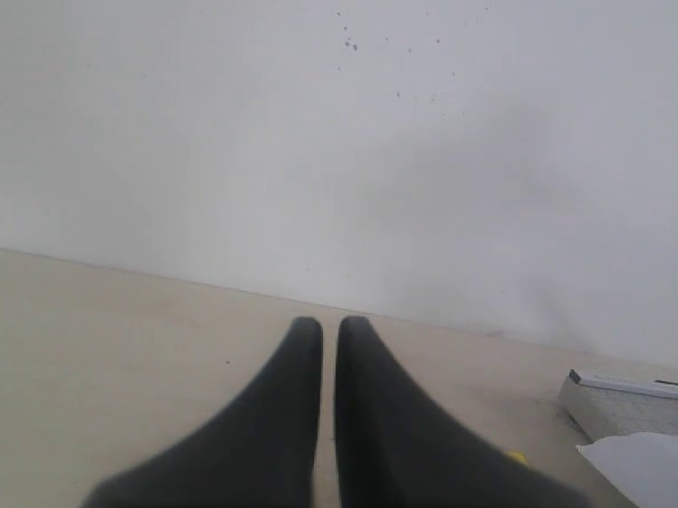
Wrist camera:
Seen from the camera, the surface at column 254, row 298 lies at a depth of 69.3 cm.
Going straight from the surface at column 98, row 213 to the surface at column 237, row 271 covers 18.1 cm.
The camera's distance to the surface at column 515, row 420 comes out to 58.0 cm.
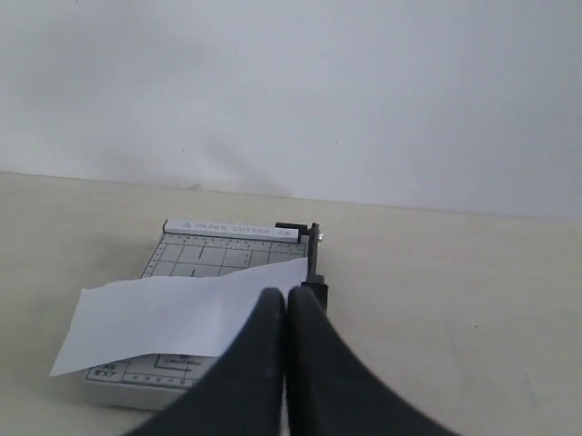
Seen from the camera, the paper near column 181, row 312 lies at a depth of 43.8 cm.
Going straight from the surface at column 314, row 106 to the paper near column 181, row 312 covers 31.4 cm.
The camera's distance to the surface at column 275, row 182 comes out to 67.5 cm.
